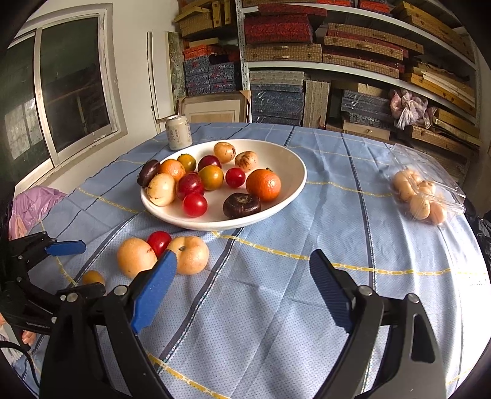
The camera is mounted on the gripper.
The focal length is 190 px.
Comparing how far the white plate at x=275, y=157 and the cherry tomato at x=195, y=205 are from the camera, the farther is the white plate.
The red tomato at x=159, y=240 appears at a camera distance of 184 millimetres.
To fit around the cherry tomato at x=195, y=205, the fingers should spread 31 millimetres.
